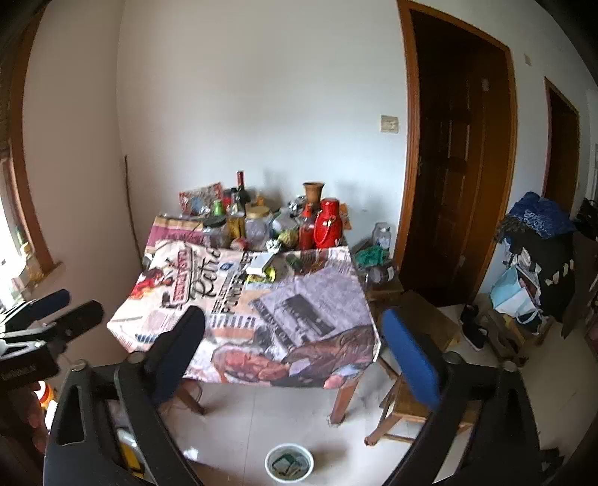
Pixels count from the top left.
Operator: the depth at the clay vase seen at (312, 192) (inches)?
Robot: 33 in.
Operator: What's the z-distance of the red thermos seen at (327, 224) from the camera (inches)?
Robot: 31 in.
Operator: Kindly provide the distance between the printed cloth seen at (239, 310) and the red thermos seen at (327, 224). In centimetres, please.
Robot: 41 cm.
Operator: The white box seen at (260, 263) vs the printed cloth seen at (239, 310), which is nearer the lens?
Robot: The printed cloth.
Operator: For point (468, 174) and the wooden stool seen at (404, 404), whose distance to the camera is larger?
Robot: Point (468, 174).
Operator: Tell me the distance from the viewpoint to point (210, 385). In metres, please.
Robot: 1.04 m.
